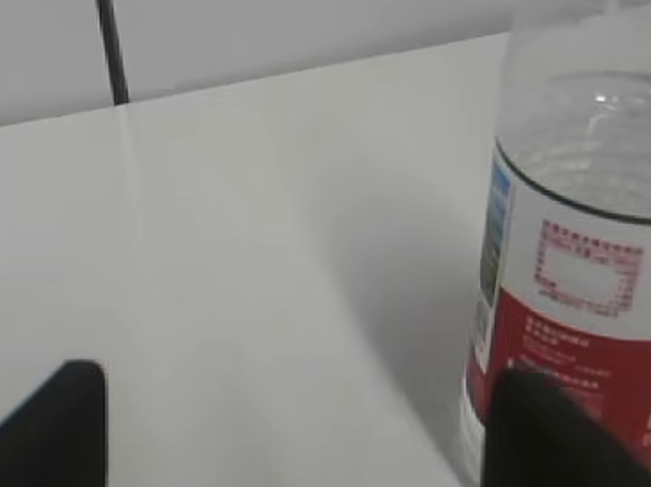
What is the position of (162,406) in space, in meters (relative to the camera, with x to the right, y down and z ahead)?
(-0.055, 0.055, 0.301)

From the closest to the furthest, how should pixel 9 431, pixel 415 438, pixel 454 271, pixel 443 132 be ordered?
pixel 9 431
pixel 415 438
pixel 454 271
pixel 443 132

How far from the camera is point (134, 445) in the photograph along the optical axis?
0.288 meters

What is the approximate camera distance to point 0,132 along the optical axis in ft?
1.424

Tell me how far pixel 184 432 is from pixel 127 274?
0.276 feet

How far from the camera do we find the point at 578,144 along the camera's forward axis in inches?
7.33

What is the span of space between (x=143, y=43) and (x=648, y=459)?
0.311 metres

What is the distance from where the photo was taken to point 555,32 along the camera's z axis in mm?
184

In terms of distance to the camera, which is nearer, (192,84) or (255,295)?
(255,295)

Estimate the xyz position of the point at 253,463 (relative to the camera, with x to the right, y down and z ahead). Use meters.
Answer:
(-0.023, 0.069, 0.283)

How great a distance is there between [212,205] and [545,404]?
29.1cm

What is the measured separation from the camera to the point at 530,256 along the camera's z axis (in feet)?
0.667

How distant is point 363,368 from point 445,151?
0.468 ft

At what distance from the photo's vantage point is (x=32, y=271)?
35.4 centimetres

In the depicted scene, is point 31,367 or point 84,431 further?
point 31,367

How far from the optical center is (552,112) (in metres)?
0.189

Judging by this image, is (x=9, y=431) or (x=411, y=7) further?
(x=411, y=7)

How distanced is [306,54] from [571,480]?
0.408 meters

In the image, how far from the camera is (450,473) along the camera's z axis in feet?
0.921

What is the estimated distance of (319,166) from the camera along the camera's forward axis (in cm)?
40.9

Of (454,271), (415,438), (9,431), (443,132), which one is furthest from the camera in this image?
(443,132)

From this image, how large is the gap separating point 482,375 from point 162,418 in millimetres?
114

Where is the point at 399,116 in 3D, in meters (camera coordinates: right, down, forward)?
(0.038, -0.065, 0.442)
